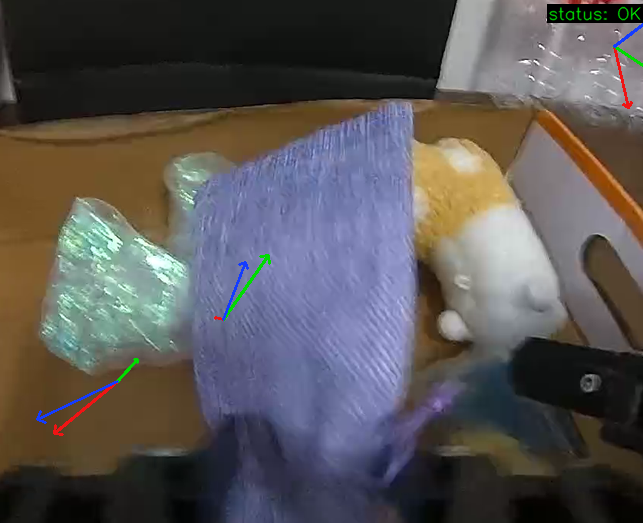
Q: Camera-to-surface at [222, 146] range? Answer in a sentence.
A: It's about 26.1 cm away.
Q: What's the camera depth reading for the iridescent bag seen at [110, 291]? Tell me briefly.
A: Looks like 23.0 cm.
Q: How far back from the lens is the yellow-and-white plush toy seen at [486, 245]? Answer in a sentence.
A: The yellow-and-white plush toy seen at [486, 245] sits about 25.0 cm away.
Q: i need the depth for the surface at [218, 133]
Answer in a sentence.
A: It's roughly 26.0 cm from the lens.
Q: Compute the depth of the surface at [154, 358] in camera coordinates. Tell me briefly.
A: Roughly 23.6 cm from the viewpoint.
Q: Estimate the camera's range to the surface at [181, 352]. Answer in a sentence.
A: It's 23.6 cm away.
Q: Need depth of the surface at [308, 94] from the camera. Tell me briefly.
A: Approximately 32.5 cm.
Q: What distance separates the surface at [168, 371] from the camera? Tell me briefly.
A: About 23.6 cm.
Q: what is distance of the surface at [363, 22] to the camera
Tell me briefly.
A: Approximately 29.7 cm.
